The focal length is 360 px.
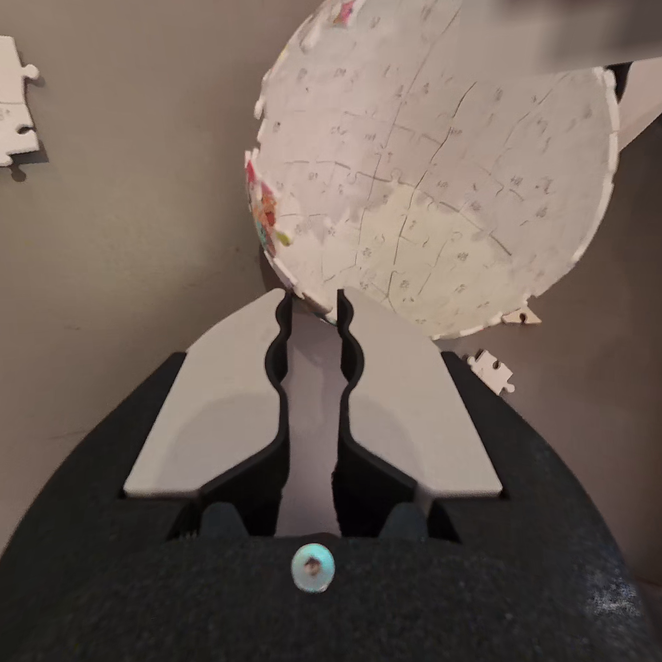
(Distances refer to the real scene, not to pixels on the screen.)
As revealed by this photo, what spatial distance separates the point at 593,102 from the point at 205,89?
0.175m

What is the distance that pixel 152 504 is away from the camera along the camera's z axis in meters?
0.061

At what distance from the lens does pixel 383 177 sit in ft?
0.573

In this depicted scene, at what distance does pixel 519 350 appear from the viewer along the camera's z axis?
0.248 meters

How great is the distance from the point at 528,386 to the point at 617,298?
108 mm

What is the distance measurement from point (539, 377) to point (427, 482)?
22.6cm

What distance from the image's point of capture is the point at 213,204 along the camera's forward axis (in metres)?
0.184

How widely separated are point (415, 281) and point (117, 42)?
190mm

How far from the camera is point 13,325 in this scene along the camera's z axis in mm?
156

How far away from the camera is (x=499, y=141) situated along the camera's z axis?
150 millimetres

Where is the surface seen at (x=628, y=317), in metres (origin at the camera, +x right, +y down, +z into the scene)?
(0.226, -0.011, 0.282)

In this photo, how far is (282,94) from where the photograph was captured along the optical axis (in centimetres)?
11.4

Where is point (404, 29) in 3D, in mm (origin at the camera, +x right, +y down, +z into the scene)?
(26, -106, 123)

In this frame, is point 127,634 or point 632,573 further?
point 632,573

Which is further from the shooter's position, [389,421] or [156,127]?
[156,127]

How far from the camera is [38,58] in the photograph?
159 millimetres

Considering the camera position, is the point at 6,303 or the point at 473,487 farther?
the point at 6,303
